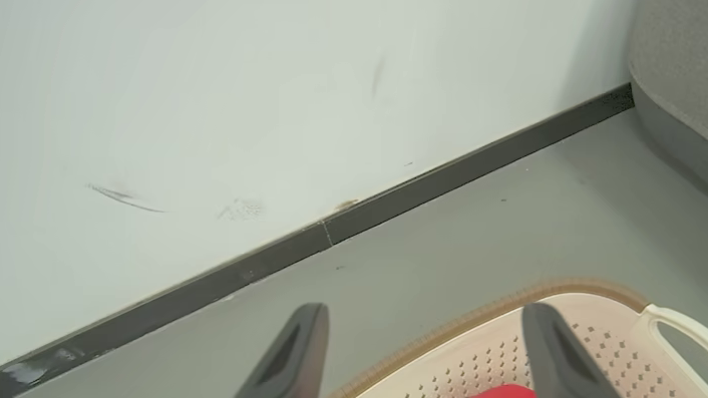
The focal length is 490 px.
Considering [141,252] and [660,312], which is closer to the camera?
[660,312]

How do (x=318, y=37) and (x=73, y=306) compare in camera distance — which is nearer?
(x=318, y=37)

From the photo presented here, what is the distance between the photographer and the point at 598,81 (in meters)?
0.610

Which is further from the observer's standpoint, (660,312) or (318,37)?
(318,37)

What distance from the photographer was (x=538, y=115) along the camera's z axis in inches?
24.10

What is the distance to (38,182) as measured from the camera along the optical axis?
1.431ft

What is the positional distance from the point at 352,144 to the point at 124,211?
22.3 centimetres

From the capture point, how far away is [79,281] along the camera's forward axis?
1.696ft

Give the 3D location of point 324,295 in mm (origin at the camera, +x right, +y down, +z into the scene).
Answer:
(-32, 109, 557)

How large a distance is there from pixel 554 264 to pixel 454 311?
129 millimetres

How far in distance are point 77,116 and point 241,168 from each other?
5.48 inches

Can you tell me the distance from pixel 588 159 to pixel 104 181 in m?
0.548

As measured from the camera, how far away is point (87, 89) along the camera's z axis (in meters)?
0.403

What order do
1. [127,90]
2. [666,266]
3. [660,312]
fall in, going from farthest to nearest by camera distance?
[666,266]
[127,90]
[660,312]

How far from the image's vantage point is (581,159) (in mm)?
623

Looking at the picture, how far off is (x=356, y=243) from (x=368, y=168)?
0.317 ft

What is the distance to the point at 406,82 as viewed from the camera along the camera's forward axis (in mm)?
505

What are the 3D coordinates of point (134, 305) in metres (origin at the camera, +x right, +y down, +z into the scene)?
(-0.236, 0.118, 0.566)

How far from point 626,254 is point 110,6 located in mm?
531

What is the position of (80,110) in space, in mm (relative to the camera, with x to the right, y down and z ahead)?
(-204, -65, 411)

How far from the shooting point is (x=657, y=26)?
476 mm

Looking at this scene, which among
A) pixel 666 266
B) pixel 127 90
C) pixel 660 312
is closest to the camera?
pixel 660 312

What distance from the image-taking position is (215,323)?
568 mm
